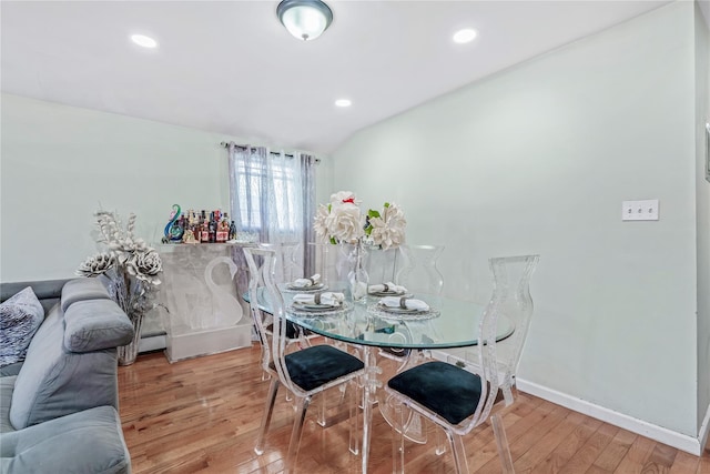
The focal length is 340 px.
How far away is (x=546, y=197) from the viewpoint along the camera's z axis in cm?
227

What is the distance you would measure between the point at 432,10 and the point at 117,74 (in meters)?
2.28

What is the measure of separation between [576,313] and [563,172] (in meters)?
0.90

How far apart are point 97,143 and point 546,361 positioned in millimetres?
3917

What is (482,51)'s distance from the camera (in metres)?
2.26

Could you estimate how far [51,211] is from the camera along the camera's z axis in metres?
2.72

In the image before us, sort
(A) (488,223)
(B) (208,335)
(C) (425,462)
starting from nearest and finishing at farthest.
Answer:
(C) (425,462)
(A) (488,223)
(B) (208,335)

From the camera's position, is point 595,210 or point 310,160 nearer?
point 595,210

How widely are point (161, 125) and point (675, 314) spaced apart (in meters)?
4.06

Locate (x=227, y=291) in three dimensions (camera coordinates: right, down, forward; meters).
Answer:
(-1.31, 0.56, 3.48)

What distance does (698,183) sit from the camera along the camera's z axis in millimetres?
1752

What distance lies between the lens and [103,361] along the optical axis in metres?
1.30

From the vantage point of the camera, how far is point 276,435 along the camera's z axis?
1876 millimetres

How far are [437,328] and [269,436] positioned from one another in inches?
45.1

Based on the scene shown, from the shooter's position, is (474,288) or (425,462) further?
(474,288)

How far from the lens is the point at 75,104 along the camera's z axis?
278 centimetres

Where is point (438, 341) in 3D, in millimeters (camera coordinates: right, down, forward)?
(327, 407, 1316)

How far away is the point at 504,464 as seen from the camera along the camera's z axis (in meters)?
1.33

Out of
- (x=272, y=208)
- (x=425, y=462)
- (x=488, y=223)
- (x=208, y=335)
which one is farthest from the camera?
(x=272, y=208)

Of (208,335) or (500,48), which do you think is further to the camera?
(208,335)

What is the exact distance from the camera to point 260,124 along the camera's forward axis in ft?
11.2

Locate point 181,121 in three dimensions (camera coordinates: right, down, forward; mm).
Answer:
(-1652, -1098, 3211)

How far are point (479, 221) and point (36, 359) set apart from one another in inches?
106
